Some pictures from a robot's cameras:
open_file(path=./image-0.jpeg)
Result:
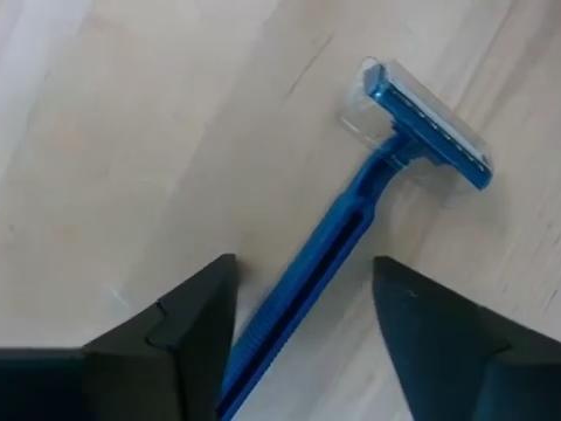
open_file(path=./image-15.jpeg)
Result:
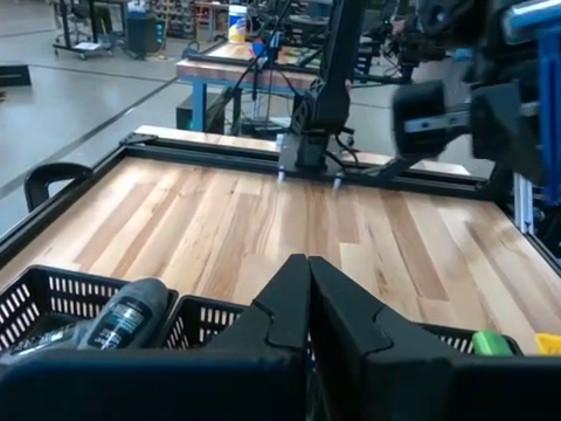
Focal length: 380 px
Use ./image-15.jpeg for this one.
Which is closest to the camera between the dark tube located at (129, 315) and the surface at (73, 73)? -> The dark tube located at (129, 315)
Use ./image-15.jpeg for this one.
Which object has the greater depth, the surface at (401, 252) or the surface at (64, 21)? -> The surface at (64, 21)
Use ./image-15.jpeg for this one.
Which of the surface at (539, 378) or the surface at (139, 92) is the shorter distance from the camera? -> The surface at (539, 378)
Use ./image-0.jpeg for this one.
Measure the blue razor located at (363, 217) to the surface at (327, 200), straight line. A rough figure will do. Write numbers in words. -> One centimetre
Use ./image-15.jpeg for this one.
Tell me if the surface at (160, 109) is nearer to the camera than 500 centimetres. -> Yes
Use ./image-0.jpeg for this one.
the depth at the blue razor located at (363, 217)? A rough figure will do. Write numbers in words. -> Ten centimetres
